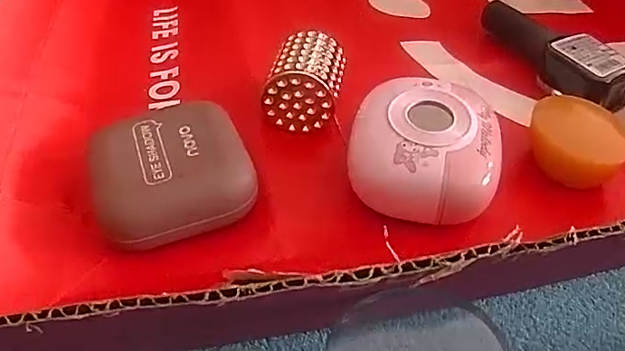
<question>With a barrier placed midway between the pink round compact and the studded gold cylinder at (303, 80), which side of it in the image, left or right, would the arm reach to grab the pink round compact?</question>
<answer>right</answer>
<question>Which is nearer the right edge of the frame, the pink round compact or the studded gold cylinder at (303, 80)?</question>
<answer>the pink round compact</answer>
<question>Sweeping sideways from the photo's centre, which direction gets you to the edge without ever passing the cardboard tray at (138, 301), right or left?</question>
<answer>right</answer>
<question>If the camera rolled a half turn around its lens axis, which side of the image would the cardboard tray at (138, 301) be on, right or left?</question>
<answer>right</answer>
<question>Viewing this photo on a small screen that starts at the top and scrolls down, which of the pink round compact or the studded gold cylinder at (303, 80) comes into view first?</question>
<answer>the studded gold cylinder</answer>
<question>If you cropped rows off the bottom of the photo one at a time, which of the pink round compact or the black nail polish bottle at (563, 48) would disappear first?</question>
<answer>the pink round compact</answer>
